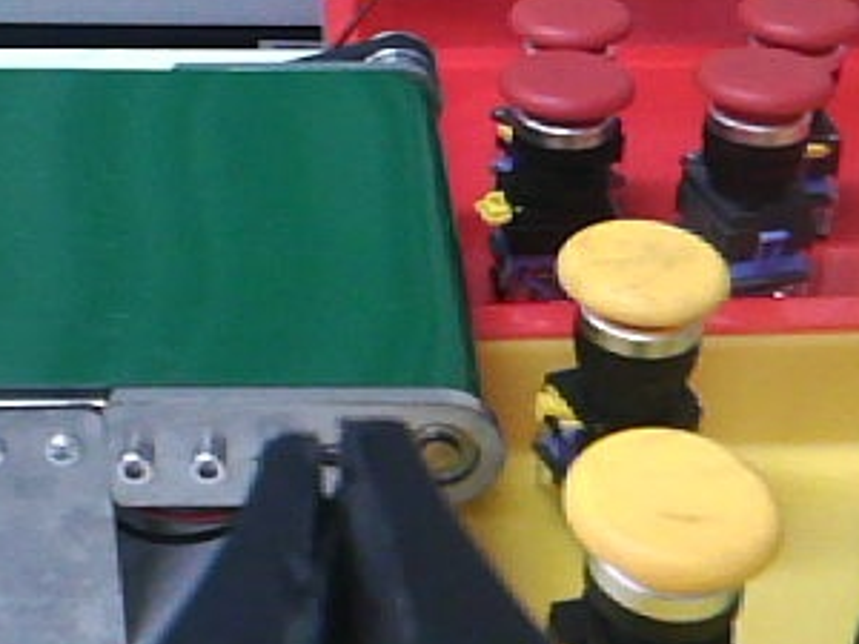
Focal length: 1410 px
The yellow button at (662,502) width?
The yellow button at (662,502): about 3.7 centimeters.
